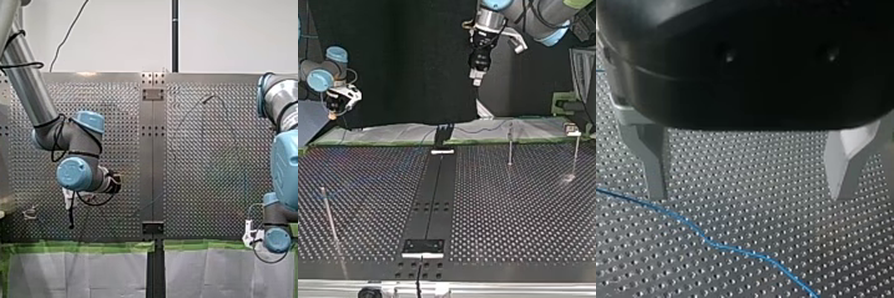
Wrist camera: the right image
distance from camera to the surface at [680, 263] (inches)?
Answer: Estimated at 22.2 in.
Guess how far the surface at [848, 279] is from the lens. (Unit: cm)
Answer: About 63.3 cm from the camera.
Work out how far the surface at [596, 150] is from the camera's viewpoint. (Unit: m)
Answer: 0.692 m or so.
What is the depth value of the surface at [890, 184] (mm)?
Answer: Approximately 874 mm.
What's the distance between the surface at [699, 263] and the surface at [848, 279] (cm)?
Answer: About 20.9 cm apart.
